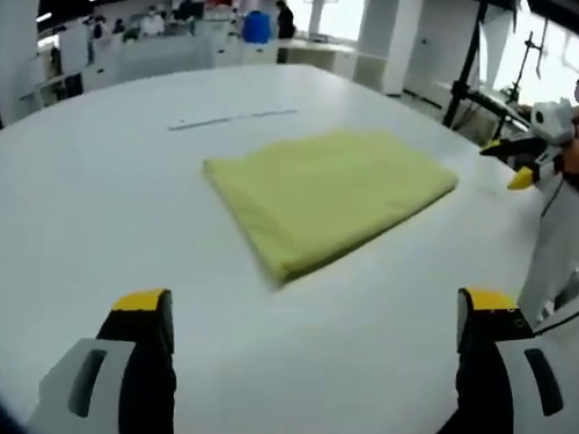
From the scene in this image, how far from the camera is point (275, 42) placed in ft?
7.784

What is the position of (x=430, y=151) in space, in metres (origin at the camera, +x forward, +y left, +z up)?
(0.463, -0.308, 0.140)

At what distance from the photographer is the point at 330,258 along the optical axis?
0.793 feet

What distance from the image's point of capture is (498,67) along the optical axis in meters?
2.363

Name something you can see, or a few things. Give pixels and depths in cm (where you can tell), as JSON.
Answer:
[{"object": "folded yellow garment", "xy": [325, 195], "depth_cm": 30.9}, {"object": "white table", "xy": [72, 217]}]

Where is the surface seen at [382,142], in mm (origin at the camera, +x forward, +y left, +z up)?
(444, -183, 144)

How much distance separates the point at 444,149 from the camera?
0.480 m

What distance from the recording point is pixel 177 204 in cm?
28.7

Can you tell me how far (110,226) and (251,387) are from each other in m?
0.241

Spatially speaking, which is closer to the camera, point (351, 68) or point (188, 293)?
point (188, 293)

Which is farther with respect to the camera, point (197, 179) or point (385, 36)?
point (385, 36)

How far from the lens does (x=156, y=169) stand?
337 millimetres

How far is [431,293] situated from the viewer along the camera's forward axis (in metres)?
0.215

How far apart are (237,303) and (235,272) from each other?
0.107 feet

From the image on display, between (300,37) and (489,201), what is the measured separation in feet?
14.696

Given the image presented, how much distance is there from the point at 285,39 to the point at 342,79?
287.0 cm

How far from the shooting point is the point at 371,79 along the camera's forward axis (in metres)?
3.495

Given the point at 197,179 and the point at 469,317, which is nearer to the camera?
the point at 469,317
